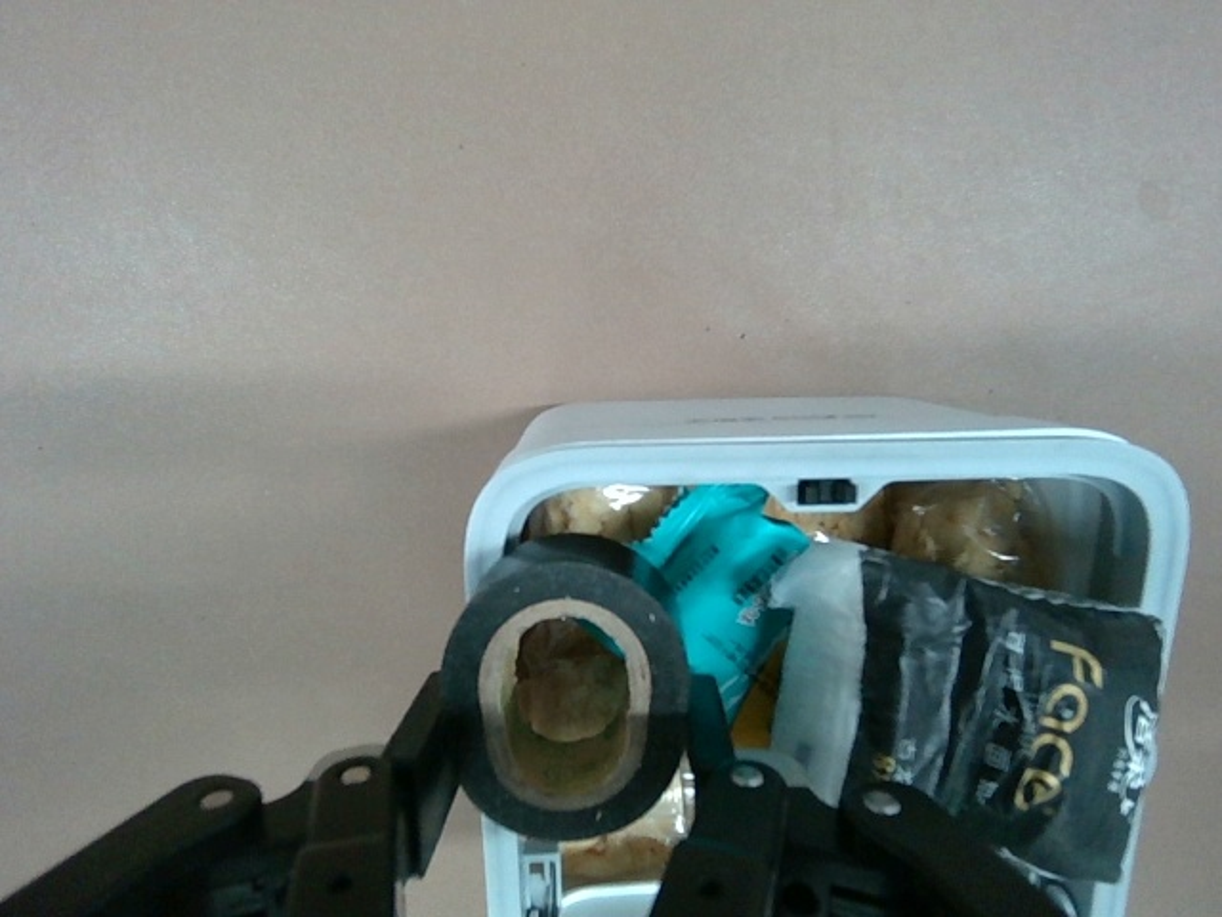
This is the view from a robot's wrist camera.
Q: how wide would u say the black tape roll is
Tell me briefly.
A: 4.5 cm or so.
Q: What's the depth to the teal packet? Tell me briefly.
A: 16.3 cm, roughly.
